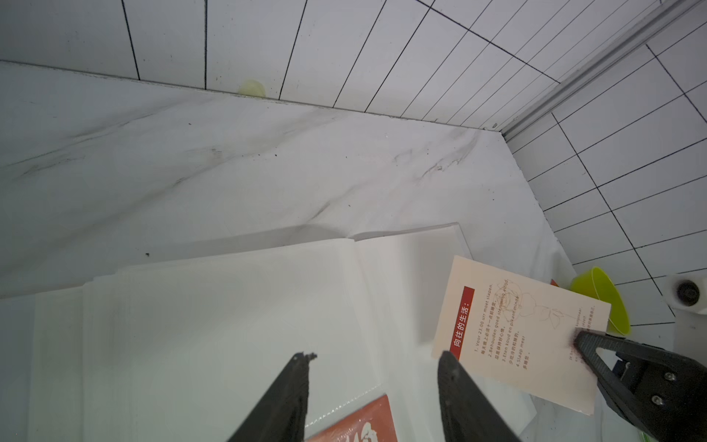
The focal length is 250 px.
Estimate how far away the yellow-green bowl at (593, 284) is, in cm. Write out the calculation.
Actual size ≈ 12.2 cm
Edges: (581, 274), (630, 327)
Apparent size = √((630 - 581)² + (327 - 274)²) = 72 px
Depth = focal length × actual size / apparent size = 250 × 12.2 / 72 = 42.4 cm
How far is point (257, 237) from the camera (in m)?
0.212
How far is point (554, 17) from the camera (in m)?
0.355
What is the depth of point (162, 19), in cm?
20.6
